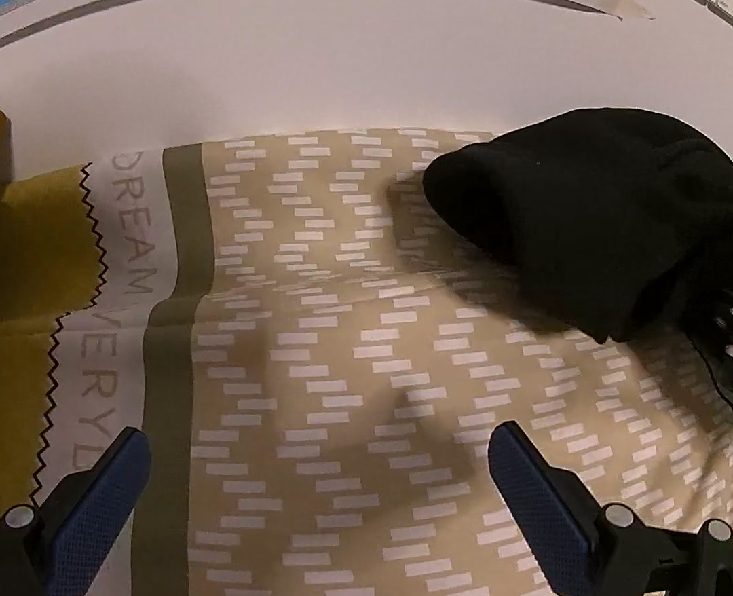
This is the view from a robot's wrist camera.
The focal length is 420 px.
Which one is deeper in the image, the point at (185, 149) or the beige zigzag-print bedspread at (384, 420)? Tell me briefly.
Answer:
The point at (185, 149) is the farther one.
the point at (301, 182) or the black garment at (602, 211) nearer to camera
Tell me briefly.
Answer:
The closer one is the black garment at (602, 211).
Is the camera more than 10 inches away from the point at (220, 289)? True or false?
Answer:
False
Is the point at (660, 205) more distant from the camera than 4 inches? True or false?
Answer:
True
I'd like to know the distance between the beige zigzag-print bedspread at (384, 420) and the point at (13, 473). [inches] Tell me briefly.
Answer:
I'd say 6.3 inches.
